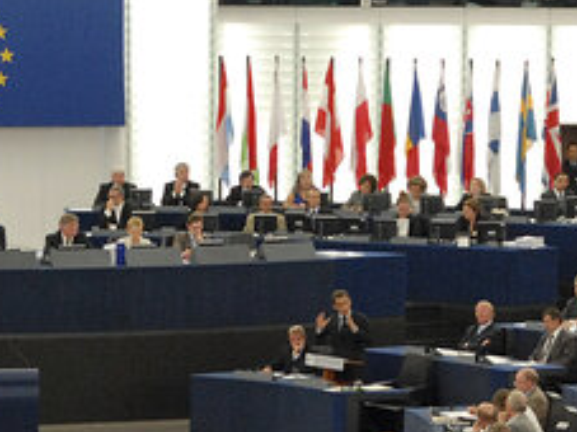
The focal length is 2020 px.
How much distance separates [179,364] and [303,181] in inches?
211

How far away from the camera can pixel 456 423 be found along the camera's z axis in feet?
60.6

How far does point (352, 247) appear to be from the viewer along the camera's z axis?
25489mm

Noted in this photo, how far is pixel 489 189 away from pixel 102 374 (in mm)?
9853

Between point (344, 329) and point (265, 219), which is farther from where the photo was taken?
point (265, 219)

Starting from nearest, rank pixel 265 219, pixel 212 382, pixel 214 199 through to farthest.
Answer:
1. pixel 212 382
2. pixel 265 219
3. pixel 214 199

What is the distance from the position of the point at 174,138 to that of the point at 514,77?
542 cm

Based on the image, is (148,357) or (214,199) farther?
(214,199)

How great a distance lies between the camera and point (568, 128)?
31853 mm

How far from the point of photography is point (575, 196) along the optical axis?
2709 centimetres

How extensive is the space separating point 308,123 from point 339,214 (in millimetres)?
4474

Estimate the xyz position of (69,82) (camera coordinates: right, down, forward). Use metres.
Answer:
(-3.26, -1.99, 30.20)

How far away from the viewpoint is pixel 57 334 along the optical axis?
22.2 metres

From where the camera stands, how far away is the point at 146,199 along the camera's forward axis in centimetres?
2789

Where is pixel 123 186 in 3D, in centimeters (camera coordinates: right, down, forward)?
(-219, -39, 2690)

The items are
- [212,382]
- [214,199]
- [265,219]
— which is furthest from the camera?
[214,199]

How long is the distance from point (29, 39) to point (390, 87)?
5.46 meters

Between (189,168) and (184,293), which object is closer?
(184,293)

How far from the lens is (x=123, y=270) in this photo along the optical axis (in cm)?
2237

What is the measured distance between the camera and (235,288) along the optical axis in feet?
74.7

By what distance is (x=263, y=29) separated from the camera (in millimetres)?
31691

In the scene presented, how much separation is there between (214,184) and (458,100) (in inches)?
160

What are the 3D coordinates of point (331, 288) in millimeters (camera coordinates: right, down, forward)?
(501, 838, 23456)
